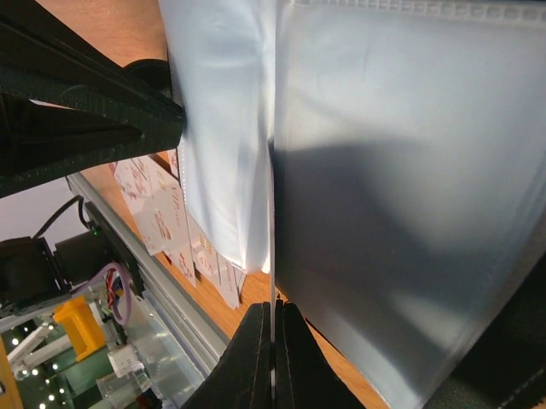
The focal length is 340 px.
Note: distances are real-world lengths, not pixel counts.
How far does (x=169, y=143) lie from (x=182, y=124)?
10 mm

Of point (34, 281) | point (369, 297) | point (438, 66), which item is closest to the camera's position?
point (438, 66)

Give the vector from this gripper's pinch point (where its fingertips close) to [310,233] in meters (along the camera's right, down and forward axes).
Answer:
(0.011, -0.025, 0.001)

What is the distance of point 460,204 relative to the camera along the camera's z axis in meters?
0.06

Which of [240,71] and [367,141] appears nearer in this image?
[367,141]

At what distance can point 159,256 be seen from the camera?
0.994ft

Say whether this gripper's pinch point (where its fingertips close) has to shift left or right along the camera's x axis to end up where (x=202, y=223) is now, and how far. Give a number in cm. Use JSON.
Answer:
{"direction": "left", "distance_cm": 3.0}

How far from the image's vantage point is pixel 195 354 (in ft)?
1.05

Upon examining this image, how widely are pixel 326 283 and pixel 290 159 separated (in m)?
0.04

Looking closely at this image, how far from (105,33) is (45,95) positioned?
13.3cm

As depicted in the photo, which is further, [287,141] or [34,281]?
[34,281]

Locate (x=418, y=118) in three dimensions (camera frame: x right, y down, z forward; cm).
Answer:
(2.7, -1.5, 6.2)

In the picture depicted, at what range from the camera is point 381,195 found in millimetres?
72

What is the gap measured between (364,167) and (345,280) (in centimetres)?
3.5

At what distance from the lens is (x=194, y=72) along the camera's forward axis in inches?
4.29

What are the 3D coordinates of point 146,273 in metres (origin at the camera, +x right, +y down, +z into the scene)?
(-0.139, 0.081, 0.375)

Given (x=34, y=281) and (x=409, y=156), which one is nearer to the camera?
(x=409, y=156)

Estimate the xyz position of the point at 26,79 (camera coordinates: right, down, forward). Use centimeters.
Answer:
(-6.8, -3.4, 9.3)

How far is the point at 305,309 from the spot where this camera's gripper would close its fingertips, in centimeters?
2.3

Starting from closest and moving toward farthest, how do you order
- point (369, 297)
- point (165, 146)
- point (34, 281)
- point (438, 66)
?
1. point (438, 66)
2. point (369, 297)
3. point (165, 146)
4. point (34, 281)

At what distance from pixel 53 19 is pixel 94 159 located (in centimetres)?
4.8

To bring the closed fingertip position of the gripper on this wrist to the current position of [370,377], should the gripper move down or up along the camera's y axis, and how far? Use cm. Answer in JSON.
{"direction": "down", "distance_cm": 2.0}

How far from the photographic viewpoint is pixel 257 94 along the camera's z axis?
0.09m

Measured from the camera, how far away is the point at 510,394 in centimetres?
7.1

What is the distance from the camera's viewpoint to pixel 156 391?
74.7 centimetres

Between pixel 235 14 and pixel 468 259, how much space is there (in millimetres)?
78

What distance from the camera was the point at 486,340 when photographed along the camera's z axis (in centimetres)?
6.9
